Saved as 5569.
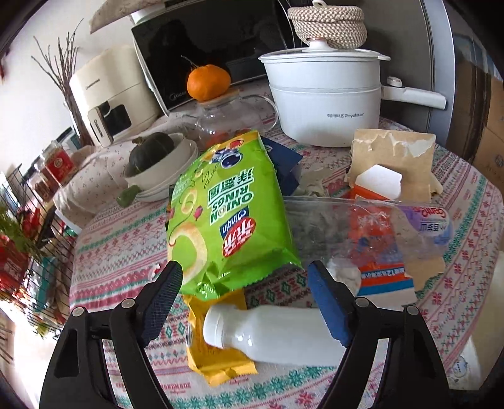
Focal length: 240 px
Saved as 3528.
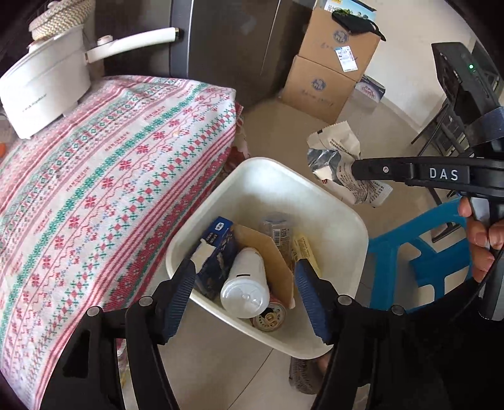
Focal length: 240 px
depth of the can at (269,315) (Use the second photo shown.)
That's 0.239 m.
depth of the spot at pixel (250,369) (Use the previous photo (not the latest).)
0.119 m, roughly.
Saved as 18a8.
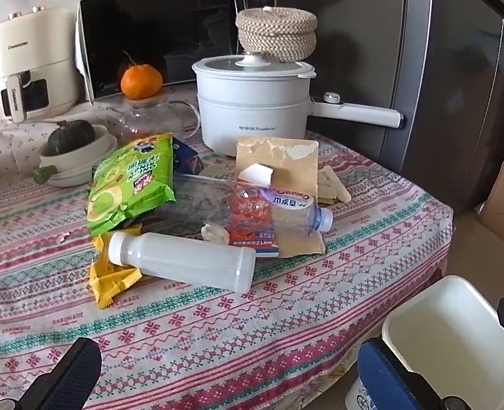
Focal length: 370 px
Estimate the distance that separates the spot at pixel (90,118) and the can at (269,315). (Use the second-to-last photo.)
0.417 m
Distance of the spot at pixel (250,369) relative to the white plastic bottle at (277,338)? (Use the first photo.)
That's roughly 0.039 m.
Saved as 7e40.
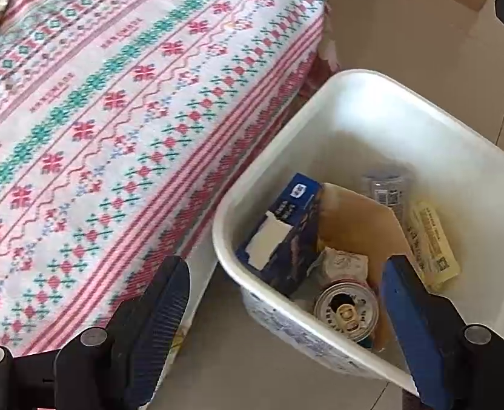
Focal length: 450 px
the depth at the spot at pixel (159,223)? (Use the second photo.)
Depth: 0.170 m.
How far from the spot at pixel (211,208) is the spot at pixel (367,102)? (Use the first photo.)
Around 0.292 m.
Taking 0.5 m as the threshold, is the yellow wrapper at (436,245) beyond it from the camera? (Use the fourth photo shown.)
no
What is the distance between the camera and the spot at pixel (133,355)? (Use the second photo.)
Roughly 0.039 m.
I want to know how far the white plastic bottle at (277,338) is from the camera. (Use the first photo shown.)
Approximately 0.118 m.
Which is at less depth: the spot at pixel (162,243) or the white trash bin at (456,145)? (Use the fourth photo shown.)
The closer one is the spot at pixel (162,243).
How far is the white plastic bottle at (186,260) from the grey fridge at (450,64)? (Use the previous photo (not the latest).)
Around 0.704 m, point to point.
